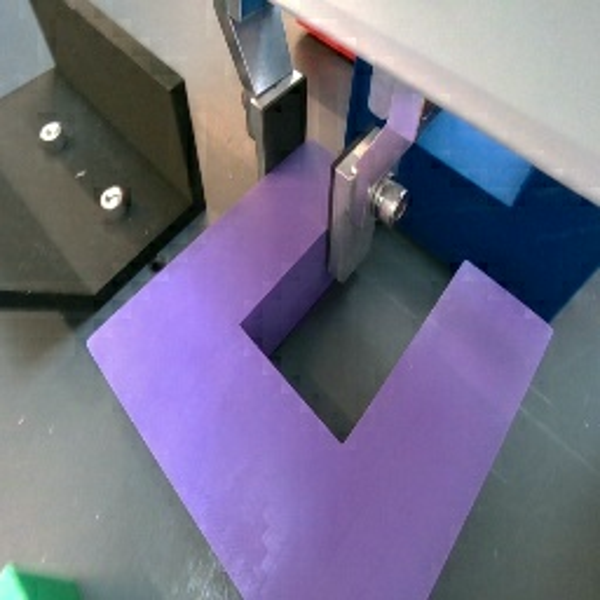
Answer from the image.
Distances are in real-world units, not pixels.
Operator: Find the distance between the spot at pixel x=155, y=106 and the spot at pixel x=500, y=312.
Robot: approx. 0.138 meters
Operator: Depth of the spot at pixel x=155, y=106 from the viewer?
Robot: approx. 0.142 meters
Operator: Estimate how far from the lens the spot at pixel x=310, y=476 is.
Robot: approx. 0.097 meters
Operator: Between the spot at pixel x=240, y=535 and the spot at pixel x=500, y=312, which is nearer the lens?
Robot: the spot at pixel x=240, y=535
